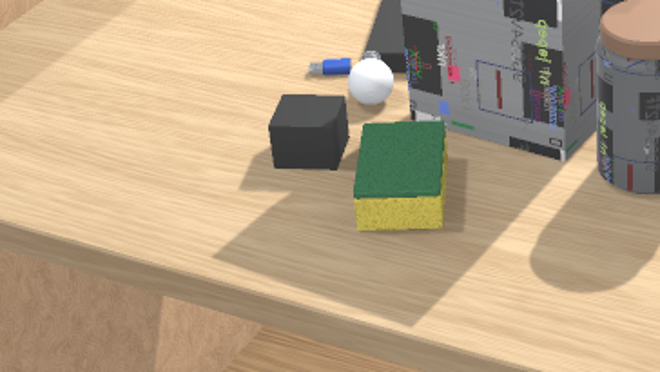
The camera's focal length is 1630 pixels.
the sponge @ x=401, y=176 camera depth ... 1.21 m.
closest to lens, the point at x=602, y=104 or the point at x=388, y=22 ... The point at x=602, y=104.
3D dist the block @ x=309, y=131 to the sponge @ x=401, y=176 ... 0.10 m.
